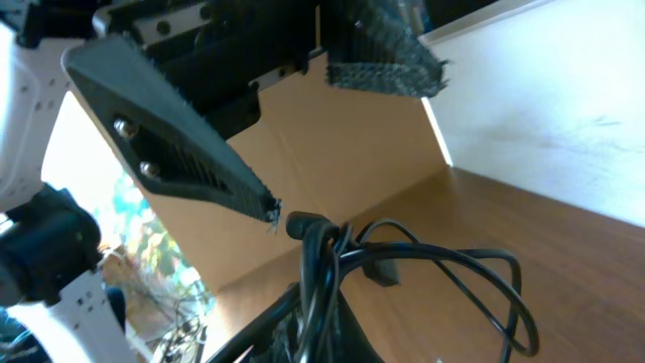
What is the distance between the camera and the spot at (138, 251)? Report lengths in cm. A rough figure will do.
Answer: Around 242 cm.
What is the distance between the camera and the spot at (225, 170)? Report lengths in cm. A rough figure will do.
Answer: Around 10 cm.
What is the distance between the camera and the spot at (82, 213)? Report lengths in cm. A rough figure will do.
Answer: Around 34 cm.
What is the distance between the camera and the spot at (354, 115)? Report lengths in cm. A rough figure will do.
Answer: Around 93 cm.
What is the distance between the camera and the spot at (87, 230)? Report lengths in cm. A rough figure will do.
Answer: Around 34 cm.
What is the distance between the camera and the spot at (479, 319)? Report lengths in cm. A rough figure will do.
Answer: Around 48 cm.
